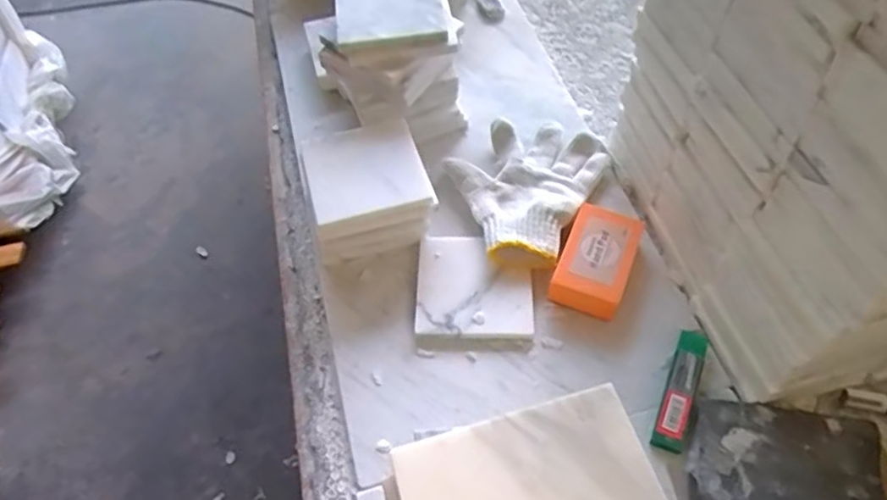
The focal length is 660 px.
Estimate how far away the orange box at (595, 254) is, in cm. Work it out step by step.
Opposite edges: (613, 211), (578, 311)
True span: about 9.2 cm
Span in the image = sqrt((613 - 578)^2 + (311 - 211)^2) = 106 px
Depth = focal length * true span / span in the image = 660 * 9.2 / 106 = 57.3 cm
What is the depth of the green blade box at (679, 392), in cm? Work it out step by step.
Opposite edges: (699, 331), (666, 450)
True span: about 9.6 cm
Span in the image = sqrt((699 - 666)^2 + (450 - 331)^2) = 123 px
Depth = focal length * true span / span in the image = 660 * 9.6 / 123 = 51.5 cm
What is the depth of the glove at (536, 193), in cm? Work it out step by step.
Opposite edges: (442, 163), (609, 163)
True span: about 15.9 cm
Span in the image = 609 - 442 = 167 px
Depth = focal length * true span / span in the image = 660 * 15.9 / 167 = 62.8 cm
